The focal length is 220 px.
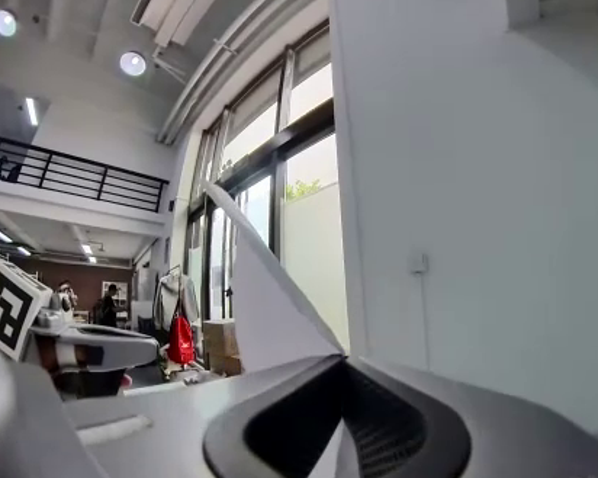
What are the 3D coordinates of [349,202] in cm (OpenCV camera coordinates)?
(26.3, -19.6, 113.5)

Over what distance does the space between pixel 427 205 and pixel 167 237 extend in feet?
14.397

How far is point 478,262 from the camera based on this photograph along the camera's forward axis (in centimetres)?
64.8

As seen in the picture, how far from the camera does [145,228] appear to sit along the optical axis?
4434mm

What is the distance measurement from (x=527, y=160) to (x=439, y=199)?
1.328ft

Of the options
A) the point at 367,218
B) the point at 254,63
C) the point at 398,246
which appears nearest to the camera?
the point at 398,246

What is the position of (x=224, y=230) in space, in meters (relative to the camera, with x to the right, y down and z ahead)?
(-0.949, -0.111, 2.787)

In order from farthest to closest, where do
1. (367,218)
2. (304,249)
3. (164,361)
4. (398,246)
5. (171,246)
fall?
(171,246)
(164,361)
(304,249)
(367,218)
(398,246)

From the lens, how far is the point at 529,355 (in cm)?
44.7

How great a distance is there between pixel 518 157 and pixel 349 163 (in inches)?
33.15

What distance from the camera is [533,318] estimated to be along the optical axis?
1.524 ft

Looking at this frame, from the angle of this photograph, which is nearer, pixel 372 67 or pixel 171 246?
pixel 372 67

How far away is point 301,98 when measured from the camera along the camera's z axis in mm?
2314

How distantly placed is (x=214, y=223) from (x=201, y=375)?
2490 millimetres

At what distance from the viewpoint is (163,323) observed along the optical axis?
261.0 cm

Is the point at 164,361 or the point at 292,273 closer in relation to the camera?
the point at 292,273

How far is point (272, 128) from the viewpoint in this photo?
2559mm

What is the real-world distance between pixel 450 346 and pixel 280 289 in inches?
34.62

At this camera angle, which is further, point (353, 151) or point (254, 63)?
point (254, 63)

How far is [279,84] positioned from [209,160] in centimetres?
205.8

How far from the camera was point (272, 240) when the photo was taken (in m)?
2.025

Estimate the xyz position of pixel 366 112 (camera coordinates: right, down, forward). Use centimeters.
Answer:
(38.1, -76.9, 117.5)

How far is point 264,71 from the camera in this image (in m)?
3.176
